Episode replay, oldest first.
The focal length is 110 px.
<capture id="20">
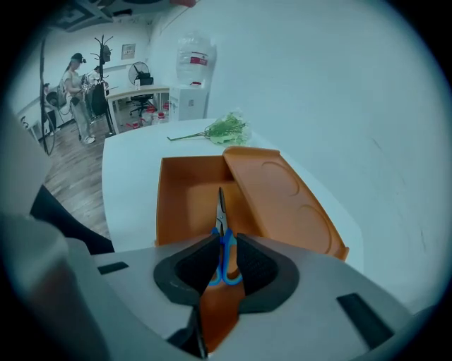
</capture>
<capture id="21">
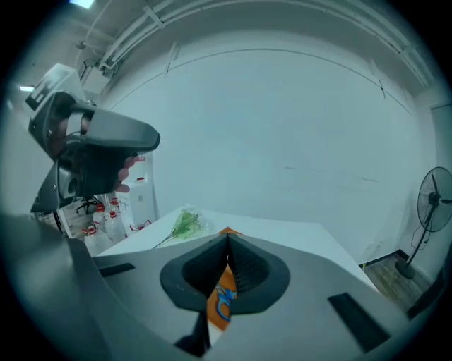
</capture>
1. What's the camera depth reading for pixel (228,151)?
About 751 millimetres
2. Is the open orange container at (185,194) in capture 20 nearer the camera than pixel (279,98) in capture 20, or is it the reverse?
The open orange container at (185,194) in capture 20
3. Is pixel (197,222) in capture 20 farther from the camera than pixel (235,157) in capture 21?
No
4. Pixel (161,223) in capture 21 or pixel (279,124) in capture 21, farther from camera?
Pixel (279,124) in capture 21
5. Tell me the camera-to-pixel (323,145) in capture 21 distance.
About 574 millimetres
